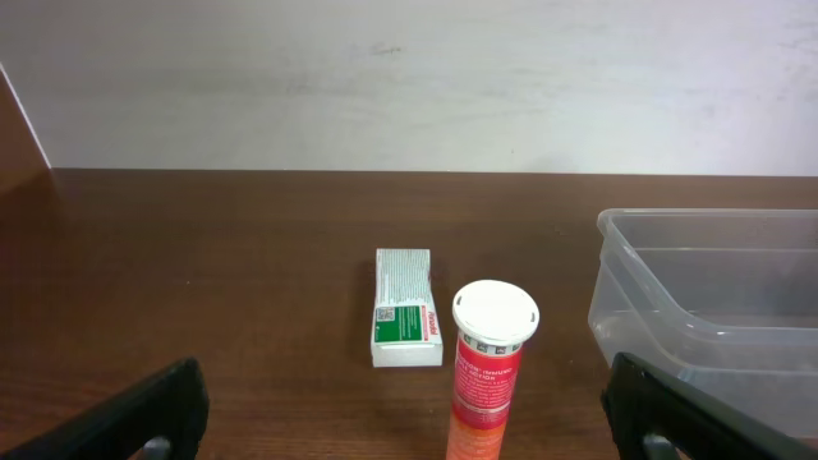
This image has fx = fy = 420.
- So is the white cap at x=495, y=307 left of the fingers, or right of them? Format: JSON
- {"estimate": "right"}
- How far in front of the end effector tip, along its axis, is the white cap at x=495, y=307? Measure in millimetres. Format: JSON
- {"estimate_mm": 63}
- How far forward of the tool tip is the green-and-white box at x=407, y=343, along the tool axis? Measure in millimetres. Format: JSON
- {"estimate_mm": 158}
